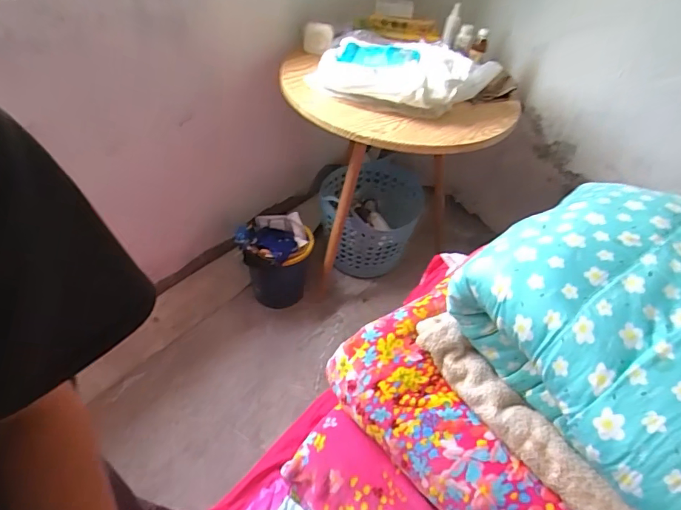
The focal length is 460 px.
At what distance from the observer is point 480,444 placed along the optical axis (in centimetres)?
64.8

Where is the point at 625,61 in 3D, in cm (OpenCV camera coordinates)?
(81.1, -55.0, 130.2)

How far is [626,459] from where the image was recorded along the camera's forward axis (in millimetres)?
448

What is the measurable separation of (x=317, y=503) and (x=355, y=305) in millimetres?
891

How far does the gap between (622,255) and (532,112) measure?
1083 millimetres

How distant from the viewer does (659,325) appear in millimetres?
503

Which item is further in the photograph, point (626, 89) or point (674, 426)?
point (626, 89)

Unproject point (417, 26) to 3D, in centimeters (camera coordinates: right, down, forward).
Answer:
(23.5, -70.2, 140.5)

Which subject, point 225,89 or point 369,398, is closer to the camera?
point 369,398

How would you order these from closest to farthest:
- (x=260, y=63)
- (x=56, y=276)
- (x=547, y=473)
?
(x=56, y=276) → (x=547, y=473) → (x=260, y=63)

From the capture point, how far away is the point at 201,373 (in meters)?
1.420

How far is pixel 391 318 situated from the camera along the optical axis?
0.767 metres

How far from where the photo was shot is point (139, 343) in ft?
4.619

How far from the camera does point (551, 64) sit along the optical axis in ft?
4.638

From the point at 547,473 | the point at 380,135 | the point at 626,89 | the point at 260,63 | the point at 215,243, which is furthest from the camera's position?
the point at 215,243

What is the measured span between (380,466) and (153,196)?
1034 millimetres

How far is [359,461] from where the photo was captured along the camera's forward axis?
748 millimetres

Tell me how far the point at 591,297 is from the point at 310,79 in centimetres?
87.7

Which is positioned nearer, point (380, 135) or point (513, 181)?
point (380, 135)

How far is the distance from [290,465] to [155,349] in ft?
2.664

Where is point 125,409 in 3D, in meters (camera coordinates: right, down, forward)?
(-0.610, 0.440, 1.299)

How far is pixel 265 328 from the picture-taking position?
156.0 cm

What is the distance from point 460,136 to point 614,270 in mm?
617
